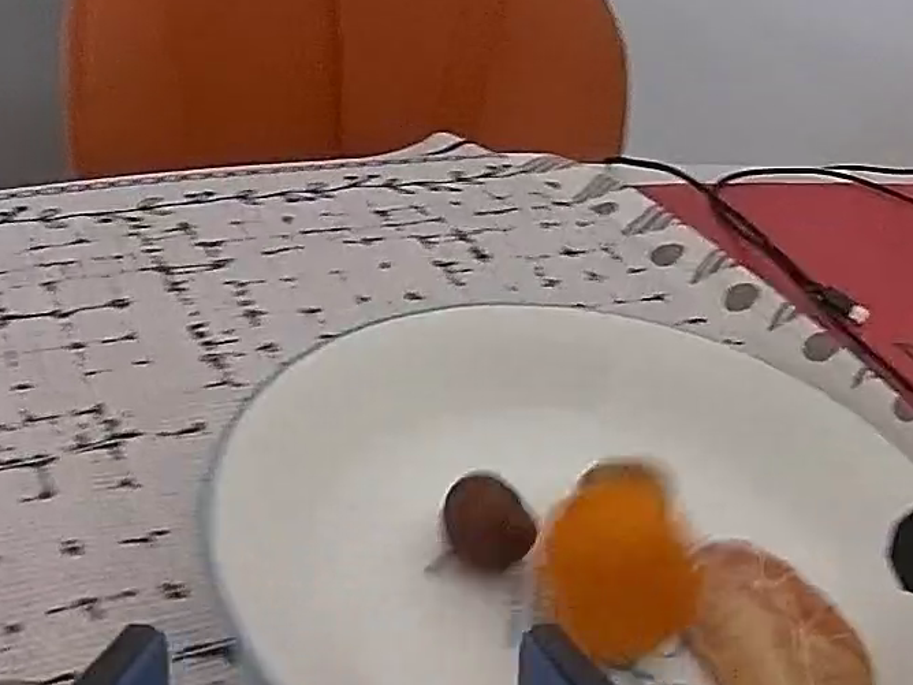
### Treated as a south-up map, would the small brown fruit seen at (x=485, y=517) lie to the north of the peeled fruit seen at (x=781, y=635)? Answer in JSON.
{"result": "no"}

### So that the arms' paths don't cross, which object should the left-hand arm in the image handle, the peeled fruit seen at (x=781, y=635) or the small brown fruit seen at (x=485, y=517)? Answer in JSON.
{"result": "the small brown fruit"}

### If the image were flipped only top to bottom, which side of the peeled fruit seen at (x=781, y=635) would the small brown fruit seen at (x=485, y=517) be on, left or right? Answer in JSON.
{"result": "left"}

